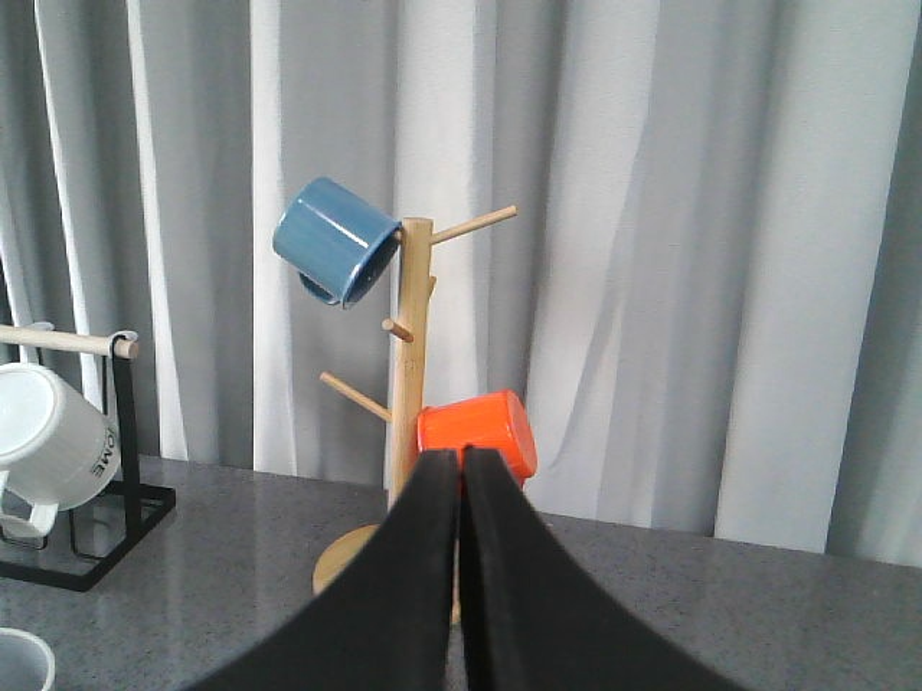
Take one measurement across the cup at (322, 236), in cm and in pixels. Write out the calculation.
Physical size ≈ 7.8 cm
Opposite edges: (286, 212), (379, 274)
Size in pixels = √((379 - 286)² + (274 - 212)²) = 112 px
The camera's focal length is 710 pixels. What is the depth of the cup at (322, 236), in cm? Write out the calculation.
Depth = focal length × physical size / size in pixels = 710 × 7.8 / 112 = 49.4 cm
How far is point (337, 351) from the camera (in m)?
0.701
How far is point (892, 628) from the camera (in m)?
0.551
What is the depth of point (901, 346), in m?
0.588
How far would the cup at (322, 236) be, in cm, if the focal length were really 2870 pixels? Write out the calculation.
Depth = focal length × physical size / size in pixels = 2870 × 7.8 / 112 = 199.9 cm
